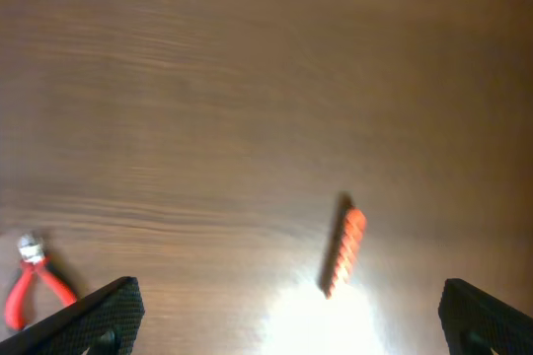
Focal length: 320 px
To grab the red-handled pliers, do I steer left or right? Left
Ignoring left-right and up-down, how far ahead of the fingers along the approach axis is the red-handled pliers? 188 mm
